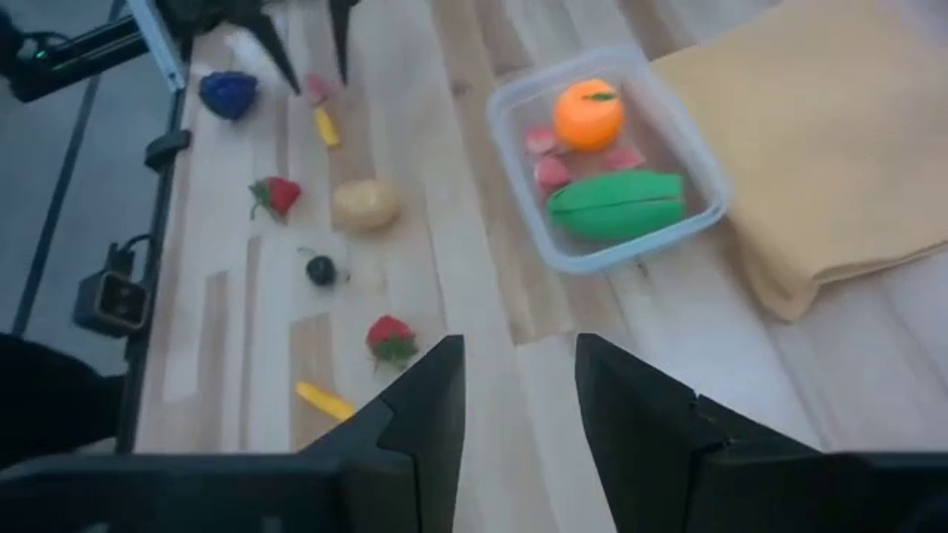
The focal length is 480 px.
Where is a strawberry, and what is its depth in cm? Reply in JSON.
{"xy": [274, 191], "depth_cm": 43.7}
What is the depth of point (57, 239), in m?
1.859
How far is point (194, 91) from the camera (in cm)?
58.6
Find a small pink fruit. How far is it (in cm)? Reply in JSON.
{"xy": [551, 172], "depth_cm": 36.7}
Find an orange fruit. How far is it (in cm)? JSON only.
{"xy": [587, 110], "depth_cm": 35.2}
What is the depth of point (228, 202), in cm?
48.2
